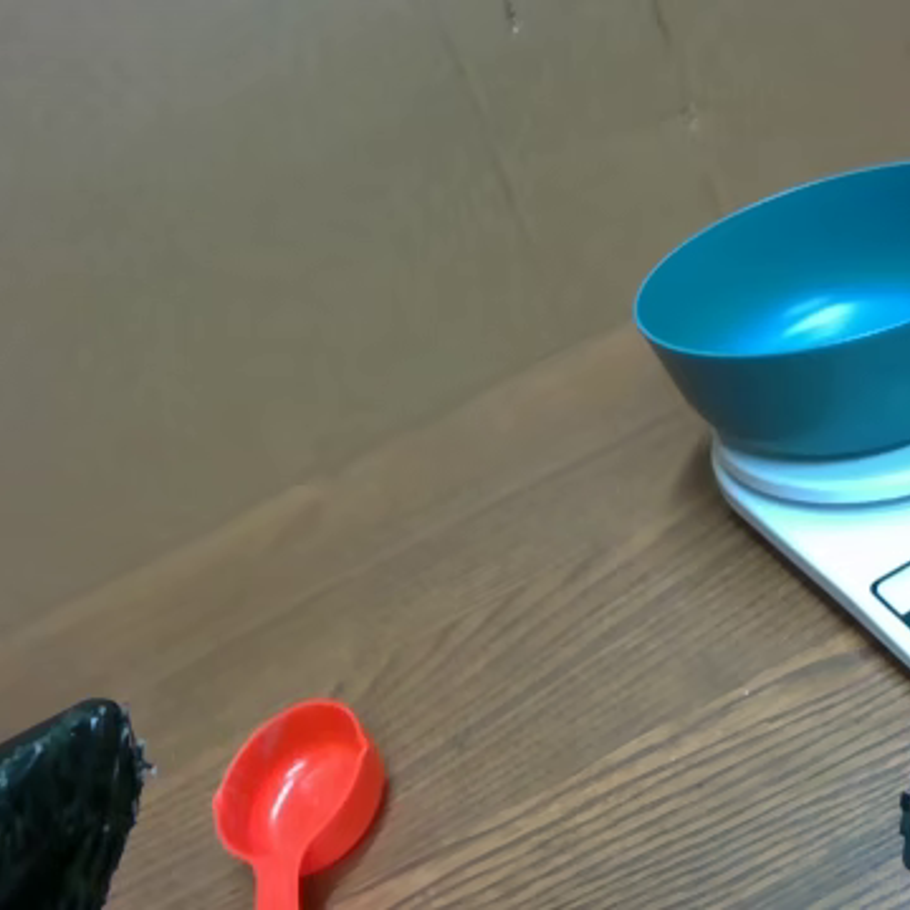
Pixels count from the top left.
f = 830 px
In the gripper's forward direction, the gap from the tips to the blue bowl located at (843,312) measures 13 inches.
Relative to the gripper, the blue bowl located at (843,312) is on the right.
